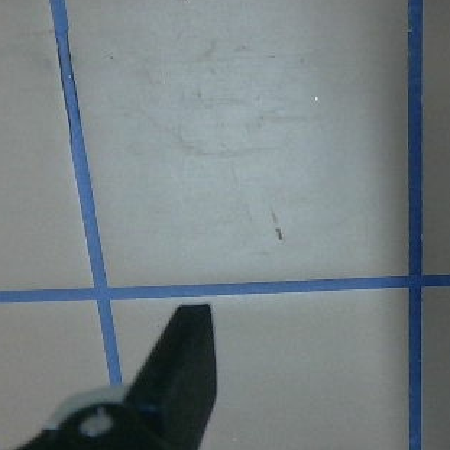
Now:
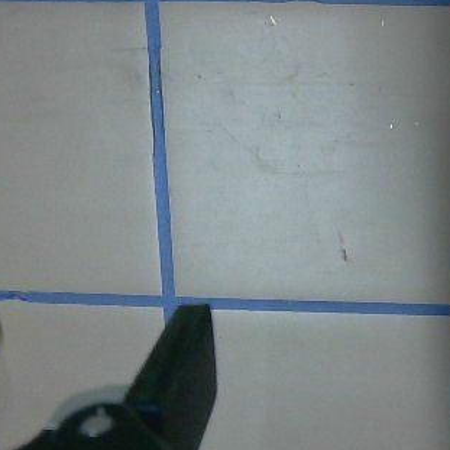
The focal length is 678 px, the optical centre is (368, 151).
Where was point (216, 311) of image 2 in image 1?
[152, 300]
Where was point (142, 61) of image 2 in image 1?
[50, 45]
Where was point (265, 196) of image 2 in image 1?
[192, 178]
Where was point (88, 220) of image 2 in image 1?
[10, 215]
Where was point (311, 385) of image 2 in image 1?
[257, 368]
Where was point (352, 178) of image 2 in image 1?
[281, 154]
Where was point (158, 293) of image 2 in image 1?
[90, 285]
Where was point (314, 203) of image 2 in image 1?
[244, 182]
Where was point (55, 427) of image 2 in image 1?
on the gripper
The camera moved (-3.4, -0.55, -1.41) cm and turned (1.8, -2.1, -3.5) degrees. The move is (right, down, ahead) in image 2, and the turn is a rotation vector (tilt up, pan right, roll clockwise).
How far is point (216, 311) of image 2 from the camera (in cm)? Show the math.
Same point in image 1: (152, 300)
Lens distortion: small
Corrected for the turn = (152, 300) rotated by (-1.8, 2.1, 3.5) degrees = (168, 308)
Shift in x = 168 - 216 = -48 px
Pixels from centre = 168 - 368 = -200 px
Depth = (focal length × move right - pixels from centre × move ahead) / shift = (678 × (-3.4) - (-200) × (-1.41)) / (-48) = (-2305.2 - 282) / (-48) = -2587.2 / (-48) = 53.9 cm
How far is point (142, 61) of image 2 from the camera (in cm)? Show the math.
Same point in image 1: (50, 45)
Lens distortion: small
Corrected for the turn = (50, 45) rotated by (-1.8, 2.1, 3.5) degrees = (87, 50)
Shift in x = 87 - 142 = -55 px
Pixels from centre = 87 - 368 = -281 px
Depth = (focal length × move right - pixels from centre × move ahead) / shift = (678 × (-3.4) - (-281) × (-1.41)) / (-55) = (-2305.2 - 396.21) / (-55) = -2701.41 / (-55) = 49.1 cm
